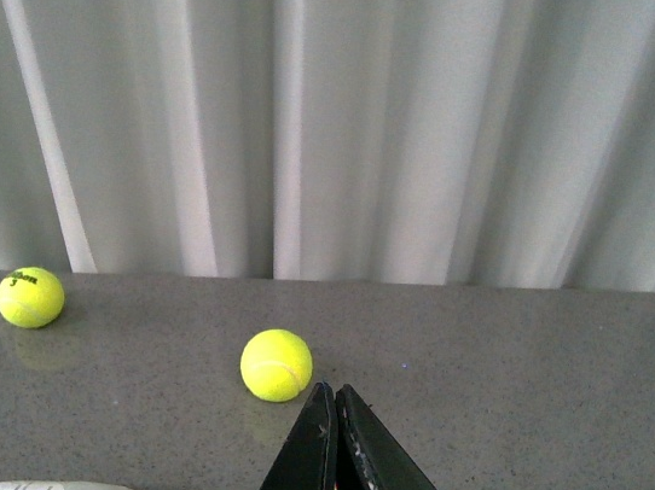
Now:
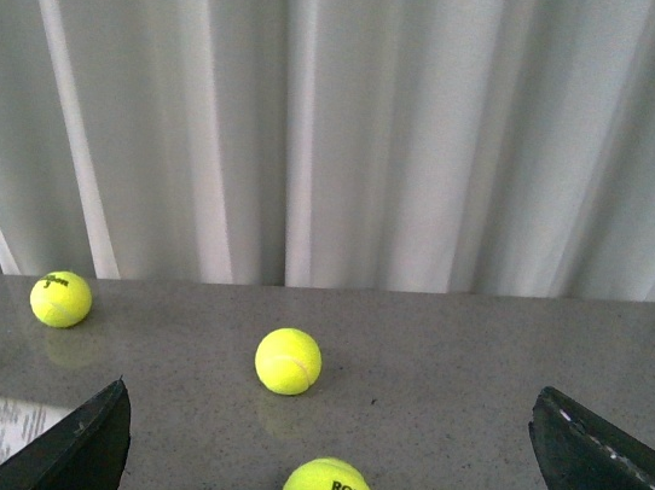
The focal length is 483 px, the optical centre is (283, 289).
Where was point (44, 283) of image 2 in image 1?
[10, 280]
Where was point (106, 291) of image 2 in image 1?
[82, 286]
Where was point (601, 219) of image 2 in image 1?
[607, 205]
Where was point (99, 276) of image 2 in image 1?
[74, 270]
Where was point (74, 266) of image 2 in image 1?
[46, 257]
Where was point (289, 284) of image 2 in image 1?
[278, 276]
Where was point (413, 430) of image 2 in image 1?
[412, 439]
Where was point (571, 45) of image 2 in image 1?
[582, 16]
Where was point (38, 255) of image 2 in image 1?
[7, 246]
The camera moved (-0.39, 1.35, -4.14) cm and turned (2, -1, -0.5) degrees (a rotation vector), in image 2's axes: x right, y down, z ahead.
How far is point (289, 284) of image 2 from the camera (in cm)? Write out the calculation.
Same point in image 1: (278, 276)
Lens distortion: small
Corrected for the turn = (278, 276) rotated by (-2, 1, 0.5) degrees = (286, 293)
Shift in y = 293 − 284 = 9 px, too small to triangulate
Depth by eye ≈ 70.2 cm
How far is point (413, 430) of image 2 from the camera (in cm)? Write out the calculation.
Same point in image 1: (412, 439)
Lens distortion: small
Corrected for the turn = (412, 439) rotated by (-2, 1, 0.5) degrees = (421, 460)
Shift in y = 460 − 430 = 30 px
Pixels from centre = 460 − 289 = 171 px
Depth = (focal length × move down − pixels from centre × move ahead) / shift = (483 × 1.35 − 171 × (-4.14)) / 30 = (652.05 − (-707.94)) / 30 = 1359.99 / 30 = 45.3 cm
